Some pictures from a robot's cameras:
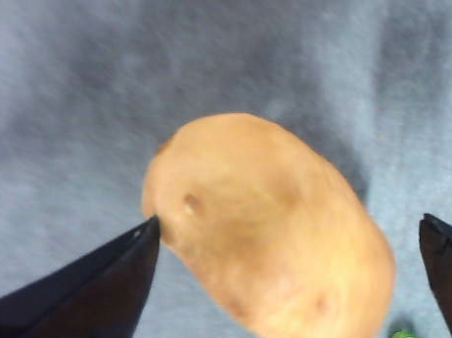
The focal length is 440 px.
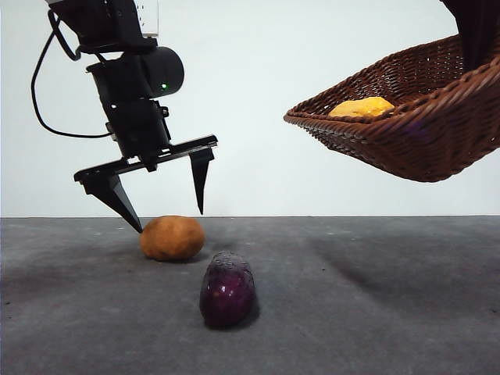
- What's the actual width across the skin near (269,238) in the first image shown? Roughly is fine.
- 6cm
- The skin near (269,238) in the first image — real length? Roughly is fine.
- 10cm
